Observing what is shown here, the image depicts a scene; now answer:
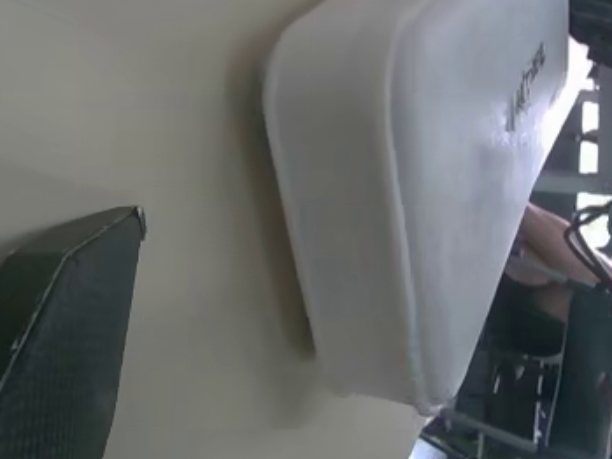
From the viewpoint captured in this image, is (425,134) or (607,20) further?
(607,20)

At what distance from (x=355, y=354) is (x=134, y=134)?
62 mm

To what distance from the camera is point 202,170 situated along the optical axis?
11.0 centimetres

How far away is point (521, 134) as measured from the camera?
0.184m

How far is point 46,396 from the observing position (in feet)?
0.222

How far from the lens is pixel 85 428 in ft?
0.253

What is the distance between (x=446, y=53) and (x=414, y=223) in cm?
2.8

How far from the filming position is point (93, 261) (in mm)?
82

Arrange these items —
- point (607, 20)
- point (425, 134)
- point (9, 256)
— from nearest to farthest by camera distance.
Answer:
point (9, 256), point (425, 134), point (607, 20)

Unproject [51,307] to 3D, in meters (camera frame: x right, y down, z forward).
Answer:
(-0.025, 0.008, 0.069)

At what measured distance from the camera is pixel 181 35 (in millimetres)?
102

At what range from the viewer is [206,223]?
4.43 inches

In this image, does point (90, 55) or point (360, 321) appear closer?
point (90, 55)

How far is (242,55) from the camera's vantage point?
0.373ft

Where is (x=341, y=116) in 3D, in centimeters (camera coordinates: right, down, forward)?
(0.5, -1.8, 10.6)

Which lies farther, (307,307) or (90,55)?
(307,307)

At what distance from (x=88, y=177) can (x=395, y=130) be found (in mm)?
45

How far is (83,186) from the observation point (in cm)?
9.2

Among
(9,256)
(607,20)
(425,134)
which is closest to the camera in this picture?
(9,256)

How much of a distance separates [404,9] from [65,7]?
5.0cm

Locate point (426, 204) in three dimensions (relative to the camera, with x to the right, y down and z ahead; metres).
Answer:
(0.020, -0.004, 0.115)

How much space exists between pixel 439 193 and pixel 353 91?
0.027 metres
